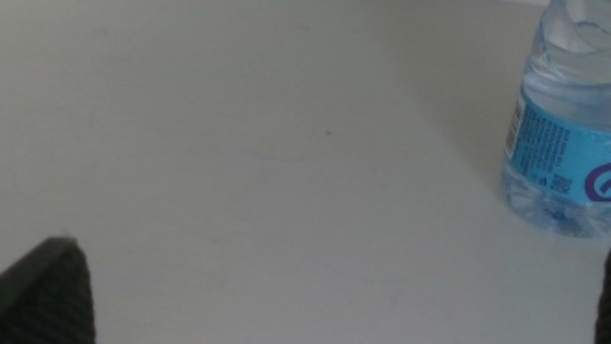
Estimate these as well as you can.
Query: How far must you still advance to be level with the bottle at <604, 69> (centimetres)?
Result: 22.7 centimetres
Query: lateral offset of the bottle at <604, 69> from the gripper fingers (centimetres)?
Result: Right 11.7 centimetres
